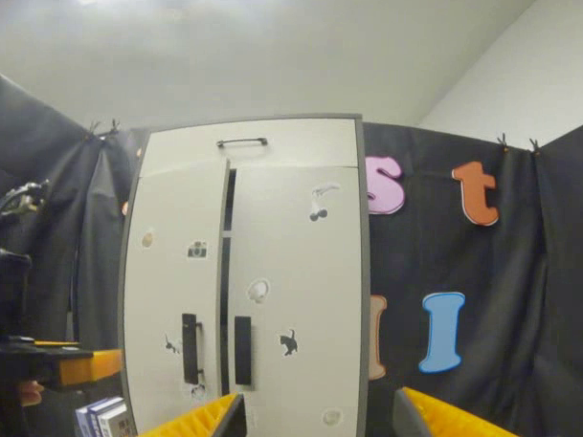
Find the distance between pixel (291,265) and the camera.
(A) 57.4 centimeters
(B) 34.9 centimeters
(A) 57.4 centimeters
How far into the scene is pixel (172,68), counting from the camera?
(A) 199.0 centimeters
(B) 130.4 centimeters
(A) 199.0 centimeters
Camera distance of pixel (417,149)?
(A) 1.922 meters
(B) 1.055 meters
(B) 1.055 meters
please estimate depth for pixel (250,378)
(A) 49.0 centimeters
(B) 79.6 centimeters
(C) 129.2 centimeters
(A) 49.0 centimeters
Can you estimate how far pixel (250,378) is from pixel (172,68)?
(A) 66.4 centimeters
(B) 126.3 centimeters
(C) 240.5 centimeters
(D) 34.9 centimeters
(C) 240.5 centimeters
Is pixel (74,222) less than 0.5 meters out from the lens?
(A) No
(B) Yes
(A) No
